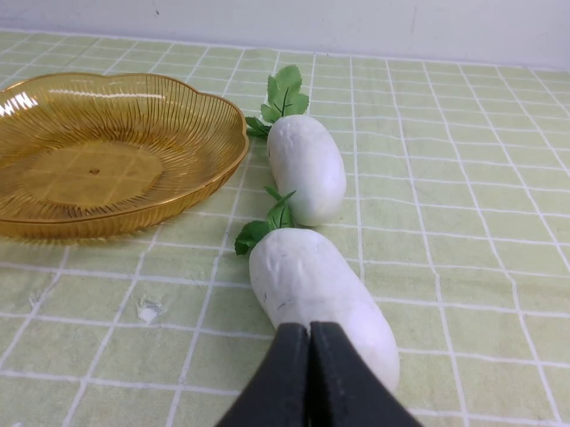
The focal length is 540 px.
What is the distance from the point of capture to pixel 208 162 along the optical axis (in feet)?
1.50

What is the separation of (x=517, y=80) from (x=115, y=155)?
50.0cm

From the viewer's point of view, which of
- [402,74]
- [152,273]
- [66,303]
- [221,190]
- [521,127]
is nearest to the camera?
[66,303]

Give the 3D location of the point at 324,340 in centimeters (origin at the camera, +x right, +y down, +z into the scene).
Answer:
(0.8, 2.4, 10.3)

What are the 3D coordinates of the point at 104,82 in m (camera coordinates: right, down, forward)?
(-0.171, -0.125, 0.518)

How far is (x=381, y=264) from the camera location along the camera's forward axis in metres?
0.36

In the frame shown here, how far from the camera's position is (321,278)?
273 mm

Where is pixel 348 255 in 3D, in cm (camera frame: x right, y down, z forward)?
(4.4, 2.9, 37.0)

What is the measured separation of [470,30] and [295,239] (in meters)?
0.54

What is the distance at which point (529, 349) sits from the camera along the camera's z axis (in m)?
0.31

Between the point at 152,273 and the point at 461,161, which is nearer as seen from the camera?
the point at 152,273

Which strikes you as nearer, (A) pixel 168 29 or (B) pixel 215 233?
(B) pixel 215 233

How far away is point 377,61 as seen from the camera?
718 millimetres

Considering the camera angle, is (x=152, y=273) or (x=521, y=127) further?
(x=521, y=127)

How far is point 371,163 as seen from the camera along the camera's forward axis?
1.587 ft

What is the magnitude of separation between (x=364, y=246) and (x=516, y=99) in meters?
0.36

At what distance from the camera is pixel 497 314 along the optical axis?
328 mm

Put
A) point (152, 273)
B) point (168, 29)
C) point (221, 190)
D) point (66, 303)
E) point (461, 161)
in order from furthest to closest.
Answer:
point (168, 29) → point (461, 161) → point (221, 190) → point (152, 273) → point (66, 303)

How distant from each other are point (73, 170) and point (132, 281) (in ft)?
0.50

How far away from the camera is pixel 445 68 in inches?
27.62

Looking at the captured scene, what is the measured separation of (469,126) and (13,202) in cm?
42.9

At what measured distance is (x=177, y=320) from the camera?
312 millimetres

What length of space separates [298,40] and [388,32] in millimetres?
120
